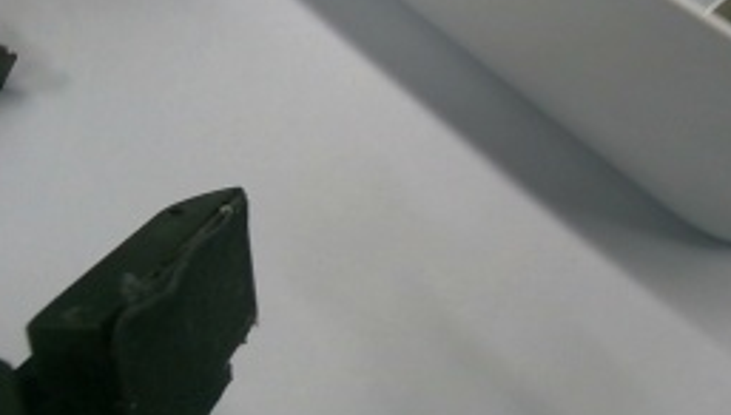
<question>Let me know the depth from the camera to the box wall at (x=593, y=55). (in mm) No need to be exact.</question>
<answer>161 millimetres</answer>
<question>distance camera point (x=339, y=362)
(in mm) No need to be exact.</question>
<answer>178 millimetres</answer>
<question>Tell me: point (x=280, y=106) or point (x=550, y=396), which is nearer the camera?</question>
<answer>point (x=550, y=396)</answer>
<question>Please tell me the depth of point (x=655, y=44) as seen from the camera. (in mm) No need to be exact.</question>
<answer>138 millimetres</answer>
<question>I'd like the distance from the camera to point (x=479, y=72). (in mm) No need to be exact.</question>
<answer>223 millimetres</answer>
